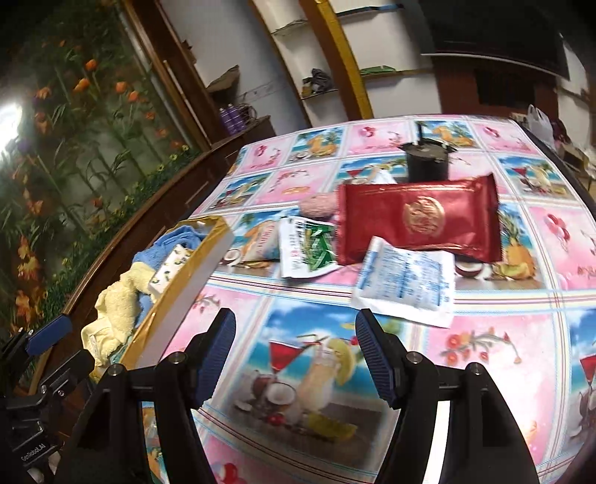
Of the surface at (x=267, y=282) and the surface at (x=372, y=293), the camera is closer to the surface at (x=372, y=293).
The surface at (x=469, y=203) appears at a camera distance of 15.9 cm.
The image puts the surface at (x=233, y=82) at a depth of 127.8 cm.
